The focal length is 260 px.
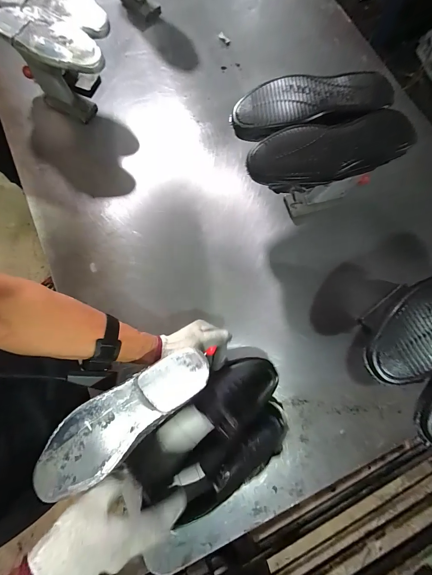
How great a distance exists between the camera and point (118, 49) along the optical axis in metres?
0.71

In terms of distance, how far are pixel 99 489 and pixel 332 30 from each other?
46.01 inches

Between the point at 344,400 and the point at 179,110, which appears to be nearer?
the point at 344,400

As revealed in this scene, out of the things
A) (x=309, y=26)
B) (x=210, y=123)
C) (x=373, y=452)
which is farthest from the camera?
(x=309, y=26)

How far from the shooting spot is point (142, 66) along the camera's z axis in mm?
718

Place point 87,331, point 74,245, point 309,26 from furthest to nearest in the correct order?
point 309,26 → point 74,245 → point 87,331

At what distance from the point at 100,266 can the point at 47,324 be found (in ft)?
0.88

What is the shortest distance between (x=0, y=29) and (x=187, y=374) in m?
0.76

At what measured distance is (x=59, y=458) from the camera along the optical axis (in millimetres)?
333

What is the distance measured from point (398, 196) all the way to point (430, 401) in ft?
1.90

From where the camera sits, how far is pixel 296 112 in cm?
45.5

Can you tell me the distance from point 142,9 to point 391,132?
0.80 metres

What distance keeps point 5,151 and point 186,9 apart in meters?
0.82

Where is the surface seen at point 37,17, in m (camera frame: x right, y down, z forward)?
(-0.359, -0.544, 0.532)

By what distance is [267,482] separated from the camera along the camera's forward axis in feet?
1.59

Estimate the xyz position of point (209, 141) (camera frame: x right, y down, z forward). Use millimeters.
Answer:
(-17, -371, 671)

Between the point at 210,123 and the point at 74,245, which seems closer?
the point at 74,245

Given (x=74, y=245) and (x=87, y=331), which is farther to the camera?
(x=74, y=245)

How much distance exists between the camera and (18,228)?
1.40m

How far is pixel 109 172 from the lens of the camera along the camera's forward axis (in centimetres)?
66.8

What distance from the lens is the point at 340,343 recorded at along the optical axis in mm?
545

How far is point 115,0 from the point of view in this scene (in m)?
0.76

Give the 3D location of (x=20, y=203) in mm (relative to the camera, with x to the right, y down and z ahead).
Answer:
(-1047, -450, 1412)
